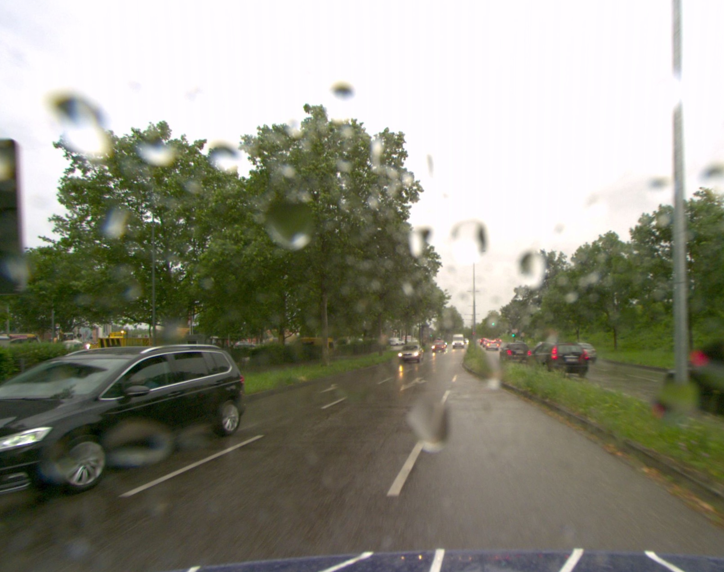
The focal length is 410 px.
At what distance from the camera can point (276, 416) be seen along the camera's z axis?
998cm

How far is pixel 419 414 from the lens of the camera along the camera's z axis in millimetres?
9231

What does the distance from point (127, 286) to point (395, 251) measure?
47.4ft

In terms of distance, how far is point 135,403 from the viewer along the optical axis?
5.77 m

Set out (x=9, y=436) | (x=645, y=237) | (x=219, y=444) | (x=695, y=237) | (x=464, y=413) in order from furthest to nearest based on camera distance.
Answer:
(x=645, y=237)
(x=695, y=237)
(x=464, y=413)
(x=219, y=444)
(x=9, y=436)

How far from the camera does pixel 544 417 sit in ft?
26.1

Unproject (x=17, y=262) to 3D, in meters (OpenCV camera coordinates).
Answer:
(-5.67, -0.29, 8.36)

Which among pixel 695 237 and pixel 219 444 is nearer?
pixel 219 444

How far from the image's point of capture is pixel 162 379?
21.7ft

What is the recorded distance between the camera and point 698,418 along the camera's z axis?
7263mm

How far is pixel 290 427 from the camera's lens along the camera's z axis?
345 inches

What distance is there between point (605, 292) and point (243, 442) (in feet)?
123

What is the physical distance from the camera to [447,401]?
11048mm

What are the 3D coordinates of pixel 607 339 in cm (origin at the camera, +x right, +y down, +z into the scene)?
(3361, 696, 5032)

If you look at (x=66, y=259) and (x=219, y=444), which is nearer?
(x=219, y=444)

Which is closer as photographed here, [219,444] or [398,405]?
[219,444]

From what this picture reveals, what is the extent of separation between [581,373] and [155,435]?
45.7 feet

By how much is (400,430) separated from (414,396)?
4.79 m

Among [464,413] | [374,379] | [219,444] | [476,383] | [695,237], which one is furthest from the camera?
[695,237]

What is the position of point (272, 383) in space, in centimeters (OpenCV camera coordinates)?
(-325, 373, 1620)

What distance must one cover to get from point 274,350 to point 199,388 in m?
28.3

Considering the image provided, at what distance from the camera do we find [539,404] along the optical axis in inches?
348

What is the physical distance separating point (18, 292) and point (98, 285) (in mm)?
17587
